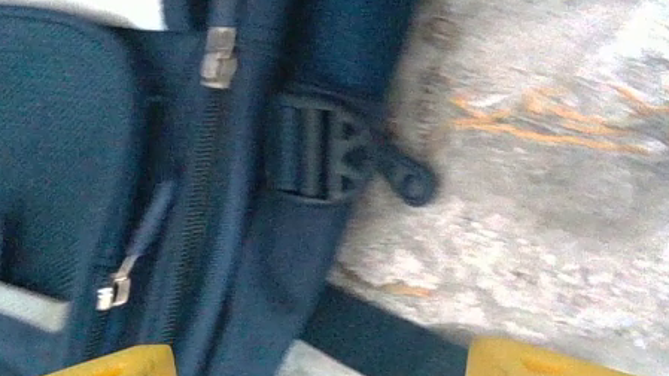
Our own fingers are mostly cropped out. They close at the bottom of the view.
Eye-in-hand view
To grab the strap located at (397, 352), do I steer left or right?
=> right
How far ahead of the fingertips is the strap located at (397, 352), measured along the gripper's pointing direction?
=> 76 mm.
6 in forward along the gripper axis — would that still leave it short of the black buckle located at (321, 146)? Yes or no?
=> No
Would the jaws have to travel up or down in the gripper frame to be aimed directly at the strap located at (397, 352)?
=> Down.
